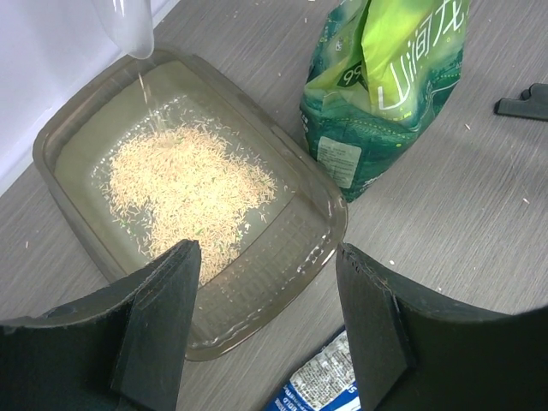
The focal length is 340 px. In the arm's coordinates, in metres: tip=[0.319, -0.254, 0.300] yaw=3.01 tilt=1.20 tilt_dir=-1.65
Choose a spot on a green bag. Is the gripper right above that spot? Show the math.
Green bag: at (385, 73)
Spot straight below the gripper: (294, 288)
Gap right in the image: about 0.079 m
Gap up in the image: about 0.144 m
Image right, in the arm's axes = (cos(yaw), sin(yaw)) = (cos(3.01), sin(3.01)) = (-0.991, 0.131)
Image up, in the arm's axes = (-sin(yaw), cos(yaw)) = (-0.131, -0.991)
Move = gap right * image right + gap up * image up = 0.079 * (-0.991, 0.131) + 0.144 * (-0.131, -0.991) = (-0.097, -0.132) m
Goal = tip + move = (0.319, -0.254) + (-0.097, -0.132) = (0.222, -0.386) m
Distance to move = sqrt((-0.097)^2 + (-0.132)^2) = 0.164 m
Lined up (within 0.02 m)? 0.164 >= 0.02, so no
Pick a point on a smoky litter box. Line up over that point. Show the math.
Smoky litter box: at (160, 156)
Spot straight below the gripper: (294, 288)
Gap right in the image: about -0.192 m
Gap up in the image: about 0.191 m
Image right, in the arm's axes = (cos(yaw), sin(yaw)) = (cos(3.01), sin(3.01)) = (-0.991, 0.131)
Image up, in the arm's axes = (-sin(yaw), cos(yaw)) = (-0.131, -0.991)
Move = gap right * image right + gap up * image up = -0.192 * (-0.991, 0.131) + 0.191 * (-0.131, -0.991) = (0.165, -0.214) m
Goal = tip + move = (0.319, -0.254) + (0.165, -0.214) = (0.484, -0.468) m
Distance to move = sqrt(0.165^2 + (-0.214)^2) = 0.270 m
Already lined up (within 0.02 m)? 0.270 >= 0.02, so no
